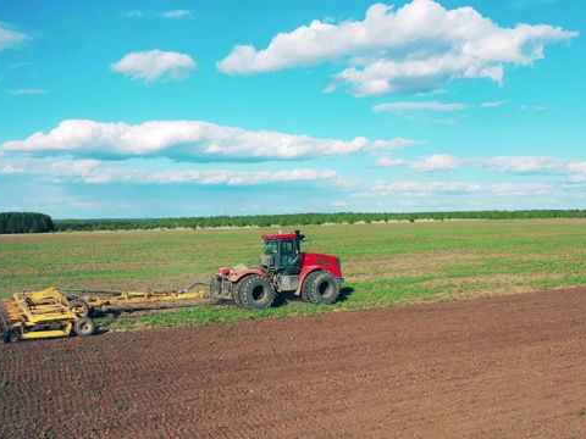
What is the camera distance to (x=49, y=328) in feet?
54.6

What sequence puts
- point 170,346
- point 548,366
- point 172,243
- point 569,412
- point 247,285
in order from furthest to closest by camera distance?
point 172,243, point 247,285, point 170,346, point 548,366, point 569,412

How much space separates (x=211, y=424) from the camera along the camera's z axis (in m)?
10.1

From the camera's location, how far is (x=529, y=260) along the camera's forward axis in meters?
37.1

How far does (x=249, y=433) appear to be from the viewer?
31.9 ft

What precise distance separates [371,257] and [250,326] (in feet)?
75.2

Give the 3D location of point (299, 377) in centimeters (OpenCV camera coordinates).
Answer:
(14, 335, 1268)

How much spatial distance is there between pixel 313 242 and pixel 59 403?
47.3 meters

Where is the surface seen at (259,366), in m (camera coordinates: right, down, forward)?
(-0.76, 3.33, 13.54)

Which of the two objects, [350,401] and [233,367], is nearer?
[350,401]

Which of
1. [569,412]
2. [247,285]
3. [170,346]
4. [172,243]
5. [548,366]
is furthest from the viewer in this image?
[172,243]

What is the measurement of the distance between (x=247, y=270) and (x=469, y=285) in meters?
11.4

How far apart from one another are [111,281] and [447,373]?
21122mm

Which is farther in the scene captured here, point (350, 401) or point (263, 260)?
point (263, 260)

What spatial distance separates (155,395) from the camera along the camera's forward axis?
38.0 feet

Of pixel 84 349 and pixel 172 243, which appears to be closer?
pixel 84 349

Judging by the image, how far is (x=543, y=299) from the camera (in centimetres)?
2255

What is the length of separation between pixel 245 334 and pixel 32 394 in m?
6.42

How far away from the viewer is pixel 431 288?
25916mm

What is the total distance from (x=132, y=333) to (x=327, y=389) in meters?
7.58

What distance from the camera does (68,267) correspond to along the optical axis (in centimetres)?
3633

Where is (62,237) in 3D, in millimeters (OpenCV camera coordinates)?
(-29354, 2270, 76494)

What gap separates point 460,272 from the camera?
1234 inches
